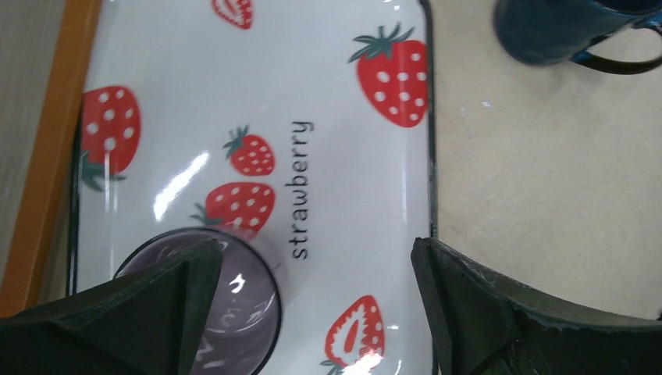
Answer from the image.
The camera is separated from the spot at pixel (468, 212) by 27.4 cm.
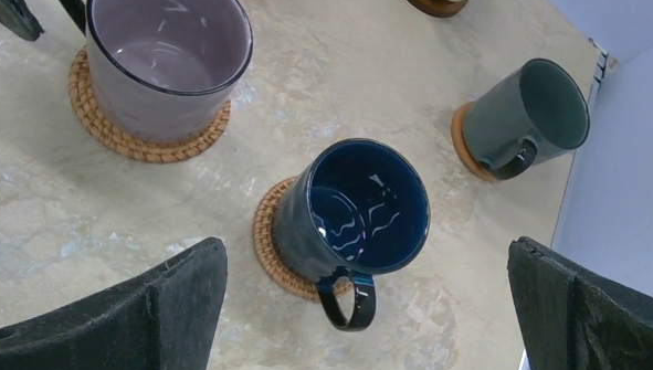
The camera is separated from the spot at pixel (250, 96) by 39.5 cm.
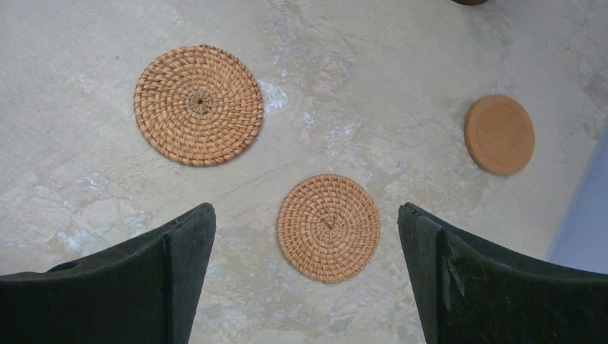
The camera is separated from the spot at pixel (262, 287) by 27.3 cm.
